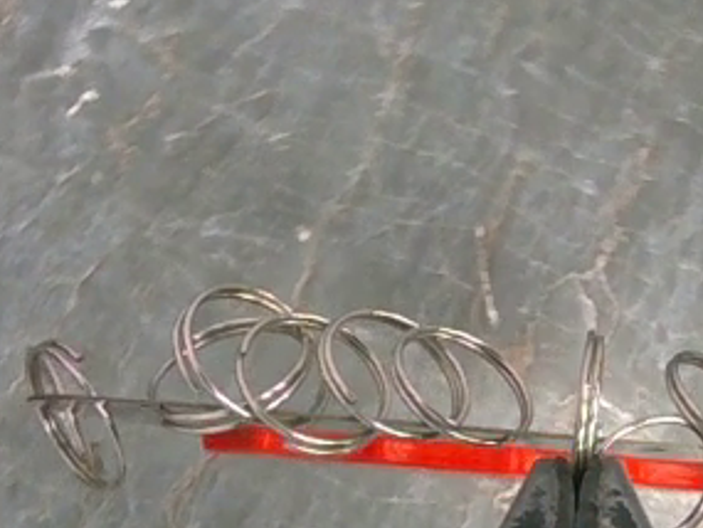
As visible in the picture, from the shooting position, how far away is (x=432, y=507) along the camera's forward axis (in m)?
0.331

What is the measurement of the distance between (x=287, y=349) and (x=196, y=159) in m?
0.065

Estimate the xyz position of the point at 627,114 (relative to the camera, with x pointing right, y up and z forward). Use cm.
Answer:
(9.6, 5.3, 36.7)

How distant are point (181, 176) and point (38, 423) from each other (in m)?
0.083

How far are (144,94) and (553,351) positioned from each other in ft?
0.490

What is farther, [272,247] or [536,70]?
[536,70]

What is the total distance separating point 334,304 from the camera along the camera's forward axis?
0.342m

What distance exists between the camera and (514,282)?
349 mm

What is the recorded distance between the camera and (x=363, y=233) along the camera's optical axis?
13.69 inches

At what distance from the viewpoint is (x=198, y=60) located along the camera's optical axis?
0.354 metres

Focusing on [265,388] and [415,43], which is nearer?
[265,388]

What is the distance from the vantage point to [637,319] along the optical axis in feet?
1.154

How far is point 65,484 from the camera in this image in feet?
1.059

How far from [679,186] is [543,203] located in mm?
51

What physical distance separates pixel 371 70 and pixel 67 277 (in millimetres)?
113

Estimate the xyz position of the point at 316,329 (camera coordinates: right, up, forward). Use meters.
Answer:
(-0.009, -0.020, 0.337)

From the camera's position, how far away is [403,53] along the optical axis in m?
0.362

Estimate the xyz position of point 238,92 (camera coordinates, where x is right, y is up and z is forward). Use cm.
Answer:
(-3.3, 5.3, 35.3)

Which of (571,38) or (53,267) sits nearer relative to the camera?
(53,267)

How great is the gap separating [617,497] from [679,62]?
0.937ft

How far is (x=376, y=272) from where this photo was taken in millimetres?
345
